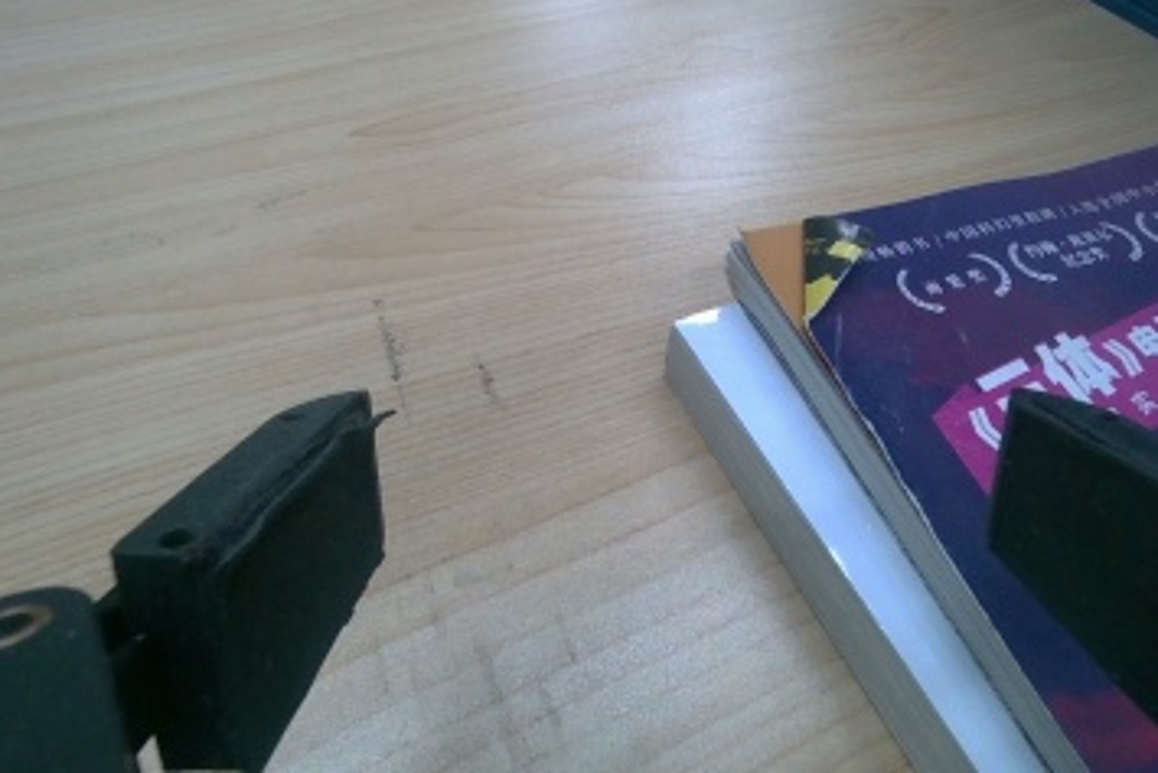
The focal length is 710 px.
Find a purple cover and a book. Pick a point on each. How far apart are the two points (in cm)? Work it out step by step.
Purple cover: pixel (1087, 282), depth: about 17.0 cm
Book: pixel (944, 715), depth: about 11.6 cm
Difference in the image plane: about 10.0 cm
Depth difference = 17.0 - 11.6 = 5.4 cm
Total distance = sqrt(difference in the image plane^2 + depth difference^2) = sqrt(10.0^2 + 5.4^2) = 11.4 cm
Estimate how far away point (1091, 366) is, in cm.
15.4
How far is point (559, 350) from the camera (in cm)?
18.5
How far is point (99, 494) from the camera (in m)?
0.158
